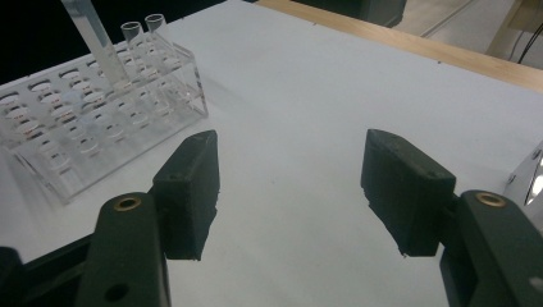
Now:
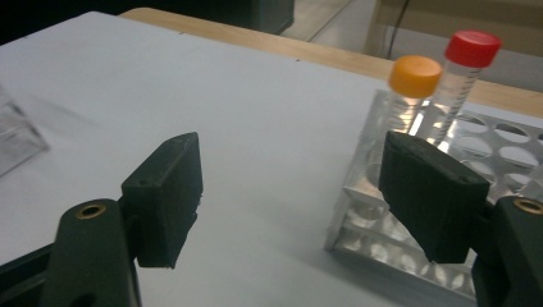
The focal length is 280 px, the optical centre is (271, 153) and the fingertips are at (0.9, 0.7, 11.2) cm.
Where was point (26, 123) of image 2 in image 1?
[200, 91]
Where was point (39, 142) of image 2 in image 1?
[203, 109]
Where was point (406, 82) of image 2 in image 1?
out of view
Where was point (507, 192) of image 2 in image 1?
out of view
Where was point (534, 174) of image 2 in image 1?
out of view
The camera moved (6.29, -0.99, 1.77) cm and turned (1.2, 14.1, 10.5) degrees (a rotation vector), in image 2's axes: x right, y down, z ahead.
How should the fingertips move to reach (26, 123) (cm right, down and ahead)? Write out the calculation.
Match in image 1: (200, 91)
Lens distortion: small
With the camera's turn undone = (200, 91) rotated by (-1.2, -14.1, -10.5) degrees = (110, 113)
Shift in x = 110 - 26 = 84 px
Pixels from centre = 110 - 271 = -161 px
Depth = (focal length * move right - pixels from centre * move ahead) / shift = (280 * 6.29 - (-161) * 1.77) / 84 = (1761.2 - (-284.97)) / 84 = 2046.17 / 84 = 24.4 cm
Right of the camera ≈ -21.6 cm
Down from the camera ≈ -2.6 cm
Offset = (right, down, depth) - fingertips = (-21.6, -2.6, 24.4) - (0.9, 0.7, 11.2) = (-22.5, -3.3, 13.2) cm
Between the fingers? no
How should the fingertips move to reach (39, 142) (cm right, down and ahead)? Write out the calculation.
Match in image 1: (203, 109)
Lens distortion: small
With the camera's turn undone = (203, 109) rotated by (-1.2, -14.1, -10.5) degrees = (117, 132)
Shift in x = 117 - 39 = 78 px
Pixels from centre = 117 - 271 = -154 px
Depth = (focal length * move right - pixels from centre * move ahead) / shift = (280 * 6.29 - (-154) * 1.77) / 78 = (1761.2 - (-272.58)) / 78 = 2033.78 / 78 = 26.1 cm
Right of the camera ≈ -21.9 cm
Down from the camera ≈ -1.0 cm
Offset = (right, down, depth) - fingertips = (-21.9, -1.0, 26.1) - (0.9, 0.7, 11.2) = (-22.8, -1.7, 14.9) cm
Between the fingers? no
